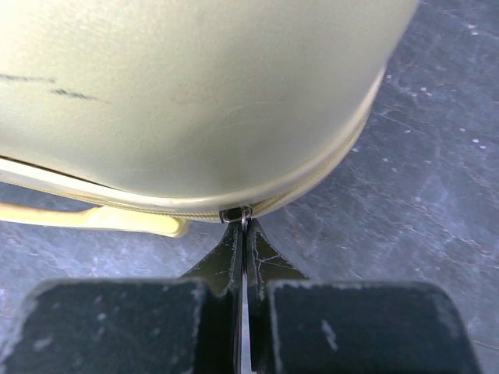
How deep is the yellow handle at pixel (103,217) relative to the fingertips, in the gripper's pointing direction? around 0.7 centimetres
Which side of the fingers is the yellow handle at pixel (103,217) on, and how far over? left 7.5 centimetres
